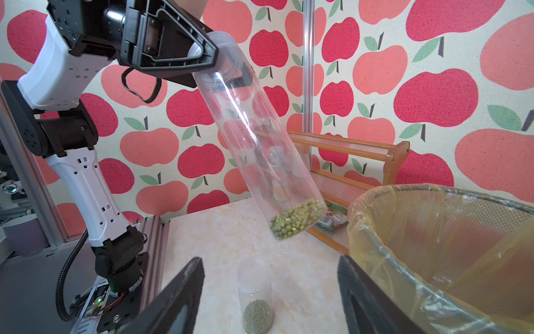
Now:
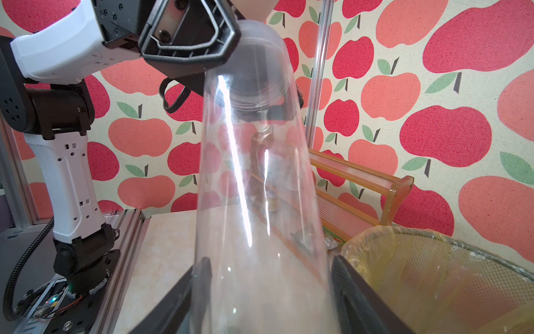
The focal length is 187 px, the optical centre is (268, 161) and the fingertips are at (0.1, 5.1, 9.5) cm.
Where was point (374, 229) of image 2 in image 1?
[375, 189]
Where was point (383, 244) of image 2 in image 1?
[385, 201]
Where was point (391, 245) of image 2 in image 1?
[392, 201]
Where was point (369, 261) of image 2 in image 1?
[373, 216]
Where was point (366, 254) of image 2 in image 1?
[370, 210]
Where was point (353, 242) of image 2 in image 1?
[357, 200]
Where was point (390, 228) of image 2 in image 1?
[389, 187]
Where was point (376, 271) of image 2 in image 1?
[382, 226]
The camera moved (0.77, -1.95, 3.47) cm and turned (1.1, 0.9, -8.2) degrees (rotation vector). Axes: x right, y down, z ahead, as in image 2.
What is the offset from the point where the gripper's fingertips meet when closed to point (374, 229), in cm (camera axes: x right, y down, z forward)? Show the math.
Match in image 1: (375, 189)
Lens distortion: small, but non-square pixels can throw off triangulation
Estimated depth ≈ 27.1 cm
Right of the camera ≈ 15.4 cm
Down from the camera ≈ 9.3 cm
Offset = (right, down, depth) − fingertips = (15.4, 9.3, 27.1) − (0.1, 5.1, 9.5) = (15.3, 4.2, 17.6) cm
Would the fingertips close on that exact spot? no
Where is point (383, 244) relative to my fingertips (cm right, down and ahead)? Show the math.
Match in image 1: (385, 201)
Lens distortion: small, but non-square pixels can throw off triangulation
Estimated depth ≈ 27.2 cm
Right of the camera ≈ 16.9 cm
Down from the camera ≈ 11.3 cm
Offset = (right, down, depth) − fingertips = (16.9, 11.3, 27.2) − (0.1, 5.1, 9.5) = (16.8, 6.2, 17.7) cm
Would the fingertips close on that exact spot? no
